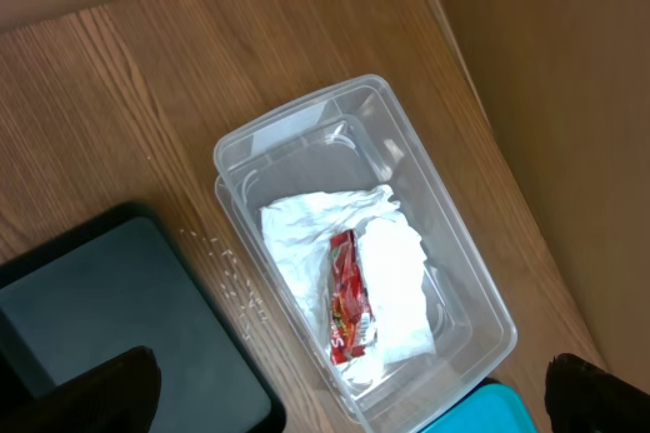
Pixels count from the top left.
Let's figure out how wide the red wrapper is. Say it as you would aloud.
four centimetres

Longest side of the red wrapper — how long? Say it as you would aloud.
thirteen centimetres

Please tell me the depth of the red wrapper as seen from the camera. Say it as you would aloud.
forty-one centimetres

